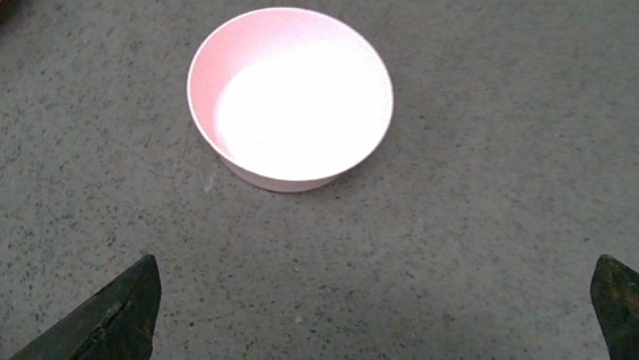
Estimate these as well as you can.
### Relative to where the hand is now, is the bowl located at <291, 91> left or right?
left

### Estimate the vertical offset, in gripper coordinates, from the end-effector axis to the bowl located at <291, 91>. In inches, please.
down by 3.0

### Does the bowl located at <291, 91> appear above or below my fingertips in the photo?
above

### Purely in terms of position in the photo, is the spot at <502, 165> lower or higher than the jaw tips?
higher

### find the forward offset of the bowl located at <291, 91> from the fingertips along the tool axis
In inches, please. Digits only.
10.2

